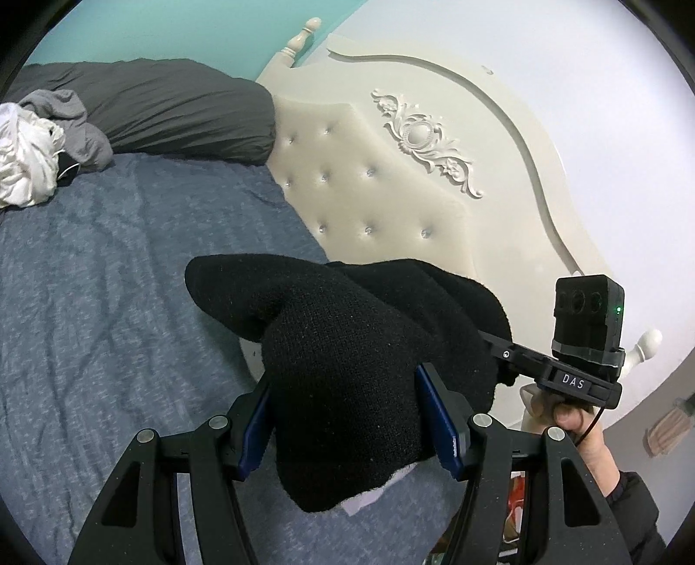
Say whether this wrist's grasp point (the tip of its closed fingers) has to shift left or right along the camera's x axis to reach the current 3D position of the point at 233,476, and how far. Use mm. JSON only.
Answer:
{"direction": "left", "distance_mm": 31}

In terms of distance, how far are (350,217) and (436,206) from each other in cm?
20.4

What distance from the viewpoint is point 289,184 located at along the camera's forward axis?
0.692m

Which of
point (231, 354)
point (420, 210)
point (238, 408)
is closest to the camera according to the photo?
point (238, 408)

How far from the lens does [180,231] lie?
0.422m

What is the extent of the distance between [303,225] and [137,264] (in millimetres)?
431

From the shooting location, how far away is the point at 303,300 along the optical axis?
0.319 ft

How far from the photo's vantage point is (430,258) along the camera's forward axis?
518mm

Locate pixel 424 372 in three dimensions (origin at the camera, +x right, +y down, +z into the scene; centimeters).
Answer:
(3.0, 2.9, 9.8)

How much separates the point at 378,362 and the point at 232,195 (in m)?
0.632

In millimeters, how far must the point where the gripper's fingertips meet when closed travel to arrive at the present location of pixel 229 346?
301

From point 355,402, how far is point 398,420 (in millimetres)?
17

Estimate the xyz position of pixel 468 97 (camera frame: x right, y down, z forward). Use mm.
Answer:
(254, -420, 401)

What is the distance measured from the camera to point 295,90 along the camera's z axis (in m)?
0.632

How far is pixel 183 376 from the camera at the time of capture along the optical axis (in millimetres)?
297

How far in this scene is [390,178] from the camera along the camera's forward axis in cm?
53.2

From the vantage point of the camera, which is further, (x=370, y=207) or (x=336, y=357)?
(x=370, y=207)

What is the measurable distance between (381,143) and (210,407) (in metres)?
0.603

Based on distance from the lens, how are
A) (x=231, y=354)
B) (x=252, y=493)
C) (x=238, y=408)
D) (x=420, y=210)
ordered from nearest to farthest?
(x=238, y=408), (x=252, y=493), (x=231, y=354), (x=420, y=210)

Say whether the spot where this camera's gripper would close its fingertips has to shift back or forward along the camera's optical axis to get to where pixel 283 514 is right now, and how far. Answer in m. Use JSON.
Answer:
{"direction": "forward", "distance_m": 0.122}

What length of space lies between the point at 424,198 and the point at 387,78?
0.339 metres

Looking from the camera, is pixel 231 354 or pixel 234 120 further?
pixel 234 120

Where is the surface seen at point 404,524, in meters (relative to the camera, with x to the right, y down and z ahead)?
(0.097, 0.383, 0.322)

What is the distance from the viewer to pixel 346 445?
0.082 m

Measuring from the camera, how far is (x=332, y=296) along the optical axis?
0.323ft

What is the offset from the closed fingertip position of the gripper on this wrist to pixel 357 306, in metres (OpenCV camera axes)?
(0.004, -0.032, -0.032)

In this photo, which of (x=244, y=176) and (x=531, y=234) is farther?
(x=244, y=176)
